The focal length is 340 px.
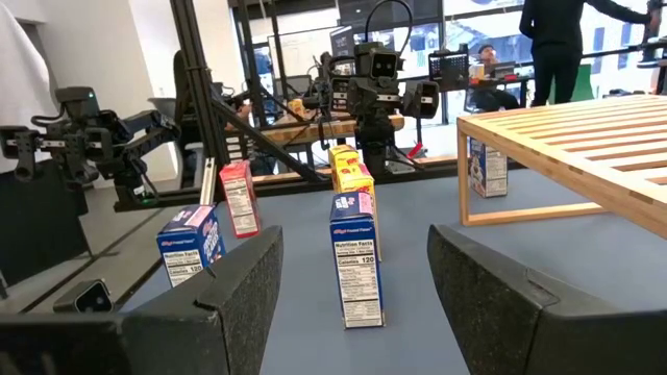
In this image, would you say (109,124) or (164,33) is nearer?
(109,124)

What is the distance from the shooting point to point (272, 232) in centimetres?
9.8

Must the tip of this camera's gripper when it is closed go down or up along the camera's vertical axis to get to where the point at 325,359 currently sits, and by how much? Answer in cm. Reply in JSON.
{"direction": "down", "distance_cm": 14.4}

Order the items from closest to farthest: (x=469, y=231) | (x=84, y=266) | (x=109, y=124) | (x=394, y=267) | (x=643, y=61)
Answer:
(x=394, y=267)
(x=469, y=231)
(x=109, y=124)
(x=84, y=266)
(x=643, y=61)

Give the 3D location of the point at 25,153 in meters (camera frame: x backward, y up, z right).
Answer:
(-0.706, 0.067, -0.644)

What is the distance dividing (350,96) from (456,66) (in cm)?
311.6

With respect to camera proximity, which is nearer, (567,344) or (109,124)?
(567,344)

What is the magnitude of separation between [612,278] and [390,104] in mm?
385

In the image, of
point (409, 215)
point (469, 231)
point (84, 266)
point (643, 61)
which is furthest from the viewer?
point (643, 61)

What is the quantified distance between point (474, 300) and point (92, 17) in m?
4.404

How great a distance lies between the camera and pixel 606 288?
1.169 feet

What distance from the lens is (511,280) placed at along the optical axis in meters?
0.068

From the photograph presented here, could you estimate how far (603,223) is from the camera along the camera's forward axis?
0.480 m

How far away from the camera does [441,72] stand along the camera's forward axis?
3282 mm

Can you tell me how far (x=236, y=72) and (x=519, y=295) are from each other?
12.370 feet

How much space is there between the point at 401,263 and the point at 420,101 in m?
0.274

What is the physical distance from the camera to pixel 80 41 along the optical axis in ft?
11.155

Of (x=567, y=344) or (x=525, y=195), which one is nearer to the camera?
(x=567, y=344)

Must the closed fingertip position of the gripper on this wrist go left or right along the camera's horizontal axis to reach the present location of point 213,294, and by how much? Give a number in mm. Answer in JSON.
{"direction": "left", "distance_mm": 33}

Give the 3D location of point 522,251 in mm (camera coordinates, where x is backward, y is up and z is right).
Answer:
(-439, -87, 252)

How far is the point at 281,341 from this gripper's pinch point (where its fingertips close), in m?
0.277

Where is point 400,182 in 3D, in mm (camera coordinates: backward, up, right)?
(-769, 6, 160)

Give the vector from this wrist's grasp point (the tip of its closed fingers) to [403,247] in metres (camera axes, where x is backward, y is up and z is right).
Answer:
(-0.379, -0.071, 0.095)

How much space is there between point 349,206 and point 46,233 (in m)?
3.115

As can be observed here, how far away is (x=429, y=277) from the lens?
0.414 m

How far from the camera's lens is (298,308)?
0.387m

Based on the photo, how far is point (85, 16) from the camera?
10.947 ft
